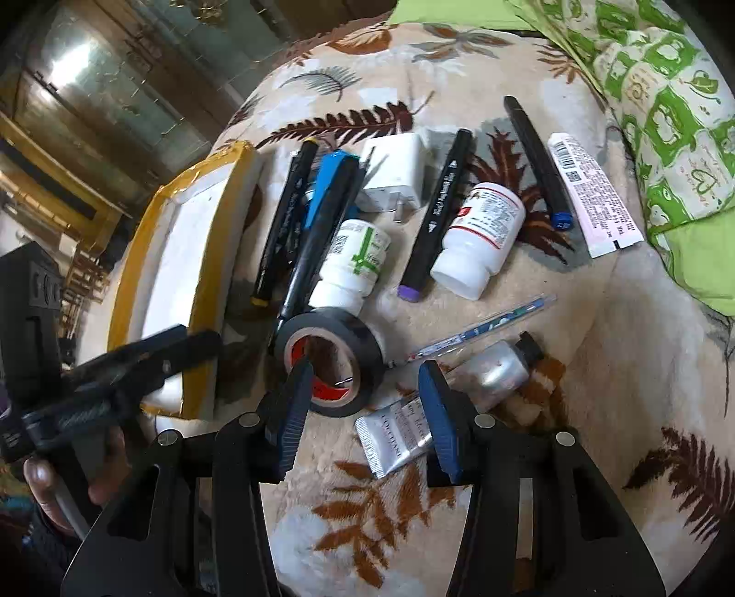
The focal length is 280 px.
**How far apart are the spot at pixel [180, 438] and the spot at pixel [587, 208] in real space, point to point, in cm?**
approx. 21.7 cm

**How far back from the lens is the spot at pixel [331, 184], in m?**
approx. 0.179 m

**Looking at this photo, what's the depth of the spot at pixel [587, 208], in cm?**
approx. 12.2 cm

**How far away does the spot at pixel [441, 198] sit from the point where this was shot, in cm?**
approx. 16.6 cm

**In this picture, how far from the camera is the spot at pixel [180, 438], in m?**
approx. 0.065 m

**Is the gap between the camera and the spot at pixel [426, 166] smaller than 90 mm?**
nope

